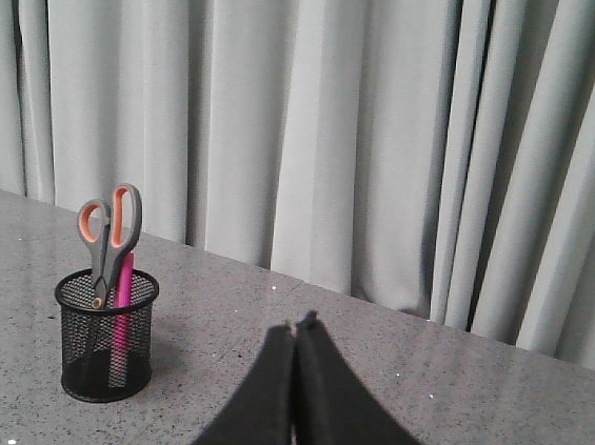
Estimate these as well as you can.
Q1. How far into the scene is the scissors seen at <110, 233>, counting from the camera?
A1. 50.1 centimeters.

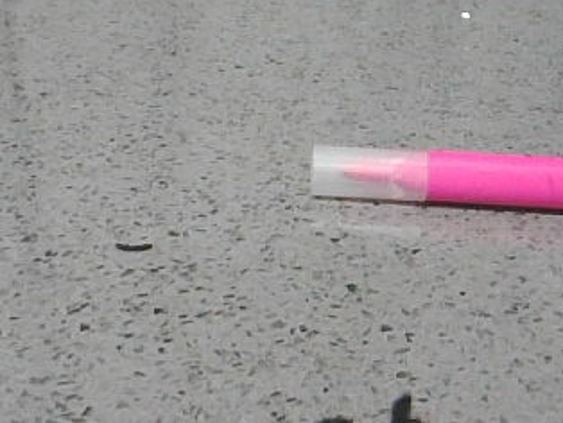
Q2. How far into the scene is pixel <207, 108>, counting from the camera?
A2. 32.1 centimeters.

